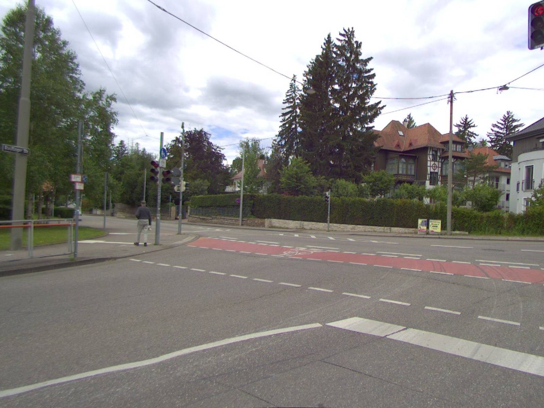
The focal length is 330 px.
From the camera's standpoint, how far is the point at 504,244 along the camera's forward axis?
13167 mm

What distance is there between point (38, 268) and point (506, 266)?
38.0ft

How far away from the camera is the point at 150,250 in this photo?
11318 mm

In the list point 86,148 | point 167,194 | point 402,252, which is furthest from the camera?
point 167,194

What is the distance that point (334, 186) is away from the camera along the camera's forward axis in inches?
1415

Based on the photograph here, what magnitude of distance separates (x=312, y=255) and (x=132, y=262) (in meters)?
5.04

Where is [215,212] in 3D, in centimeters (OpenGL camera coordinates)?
(-652, -95, -3924)

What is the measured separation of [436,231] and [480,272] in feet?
58.2

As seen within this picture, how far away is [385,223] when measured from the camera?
88.4 ft

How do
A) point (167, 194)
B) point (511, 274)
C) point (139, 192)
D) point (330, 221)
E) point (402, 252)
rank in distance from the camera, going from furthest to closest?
point (139, 192) > point (167, 194) > point (330, 221) > point (402, 252) > point (511, 274)

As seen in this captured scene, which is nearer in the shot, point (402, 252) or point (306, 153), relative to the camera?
point (402, 252)

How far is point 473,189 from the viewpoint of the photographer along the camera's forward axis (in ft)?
109

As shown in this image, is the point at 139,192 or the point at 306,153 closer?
the point at 306,153

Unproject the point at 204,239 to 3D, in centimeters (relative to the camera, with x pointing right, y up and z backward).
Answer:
(-294, -150, -1489)

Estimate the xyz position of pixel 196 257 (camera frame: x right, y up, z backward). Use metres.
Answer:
(-2.19, -1.51, -9.97)

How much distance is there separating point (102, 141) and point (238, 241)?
12.4m

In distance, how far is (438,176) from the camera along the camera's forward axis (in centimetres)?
4993

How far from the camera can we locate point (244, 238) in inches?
599

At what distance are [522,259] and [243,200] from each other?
2815 cm

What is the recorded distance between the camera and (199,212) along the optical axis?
42.4 meters

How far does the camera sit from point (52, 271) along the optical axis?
8.18m

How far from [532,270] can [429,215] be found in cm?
1857
